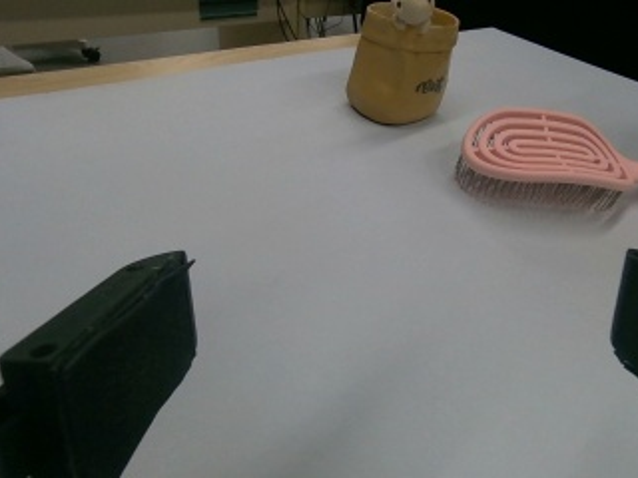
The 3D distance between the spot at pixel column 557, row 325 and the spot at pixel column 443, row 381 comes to 7.2 cm.
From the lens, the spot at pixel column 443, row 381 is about 17.4 cm away.
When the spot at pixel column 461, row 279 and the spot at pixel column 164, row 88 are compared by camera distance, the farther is the spot at pixel column 164, row 88.
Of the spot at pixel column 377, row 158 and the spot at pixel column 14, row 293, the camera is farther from the spot at pixel column 377, row 158.
